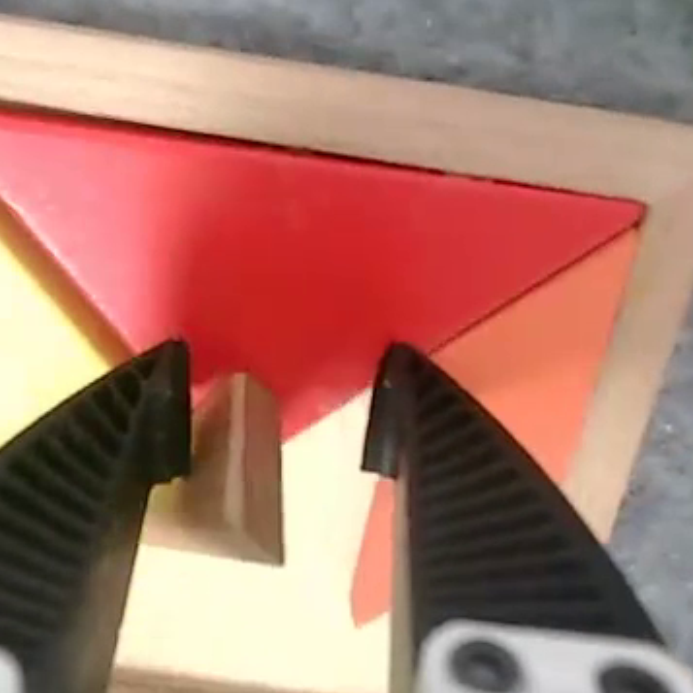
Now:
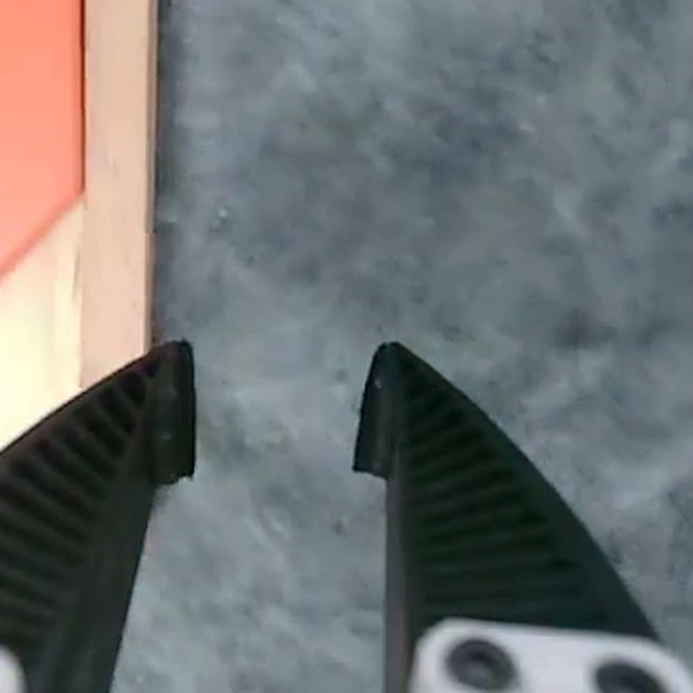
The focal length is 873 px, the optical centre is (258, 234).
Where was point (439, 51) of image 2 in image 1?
out of view
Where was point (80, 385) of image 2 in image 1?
hidden
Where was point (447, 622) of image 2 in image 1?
on the gripper
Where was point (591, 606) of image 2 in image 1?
on the gripper
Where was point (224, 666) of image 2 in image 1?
out of view
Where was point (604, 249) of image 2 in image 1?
out of view
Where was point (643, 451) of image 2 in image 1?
out of view
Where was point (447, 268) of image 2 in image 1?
out of view
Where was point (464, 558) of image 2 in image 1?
on the gripper
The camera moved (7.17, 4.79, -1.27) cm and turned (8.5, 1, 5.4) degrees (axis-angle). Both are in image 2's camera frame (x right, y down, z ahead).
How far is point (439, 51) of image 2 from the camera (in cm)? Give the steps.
Match in image 1: out of view, so can't triangulate
Depth by eye ≈ 14.3 cm
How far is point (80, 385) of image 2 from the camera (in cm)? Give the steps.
Match in image 1: hidden, so can't triangulate
Depth by eye ≈ 14.4 cm
